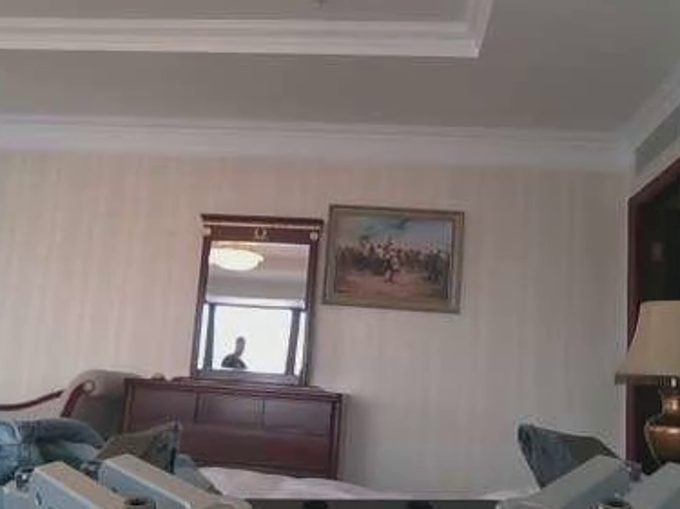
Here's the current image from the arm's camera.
When the spot at (22,276) and the spot at (606,38) are compared by distance to the camera, the closer is the spot at (606,38).
Looking through the camera, the spot at (6,245) is about 4.39m away.
The spot at (95,249) has a depth from the camera of 4.35m.
The spot at (26,261) is at a depth of 4.36m.
The range from the camera to the spot at (495,234) is 4.22m.
The distance from the camera to the spot at (216,225) is 4.26m.
Straight-line distance, the spot at (6,245) to the spot at (95,249): 0.58m.
